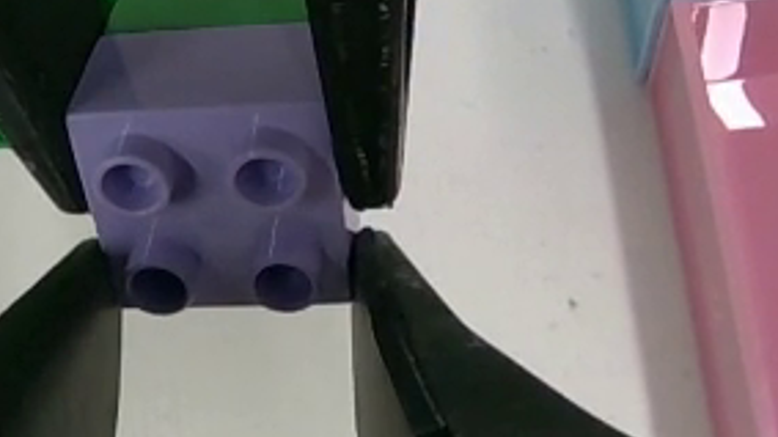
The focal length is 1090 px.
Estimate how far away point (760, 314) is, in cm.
31.5
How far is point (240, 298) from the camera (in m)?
0.142
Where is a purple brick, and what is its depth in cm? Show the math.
Location: (202, 147)
Edge pixels: (198, 32), (217, 304)
Apparent size = √((217 - 198)² + (304 - 32)²) = 273 px
Physical size ≈ 3.5 cm
Depth = focal length × physical size / apparent size = 1090 × 3.5 / 273 = 14.0 cm
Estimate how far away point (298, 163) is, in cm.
12.6
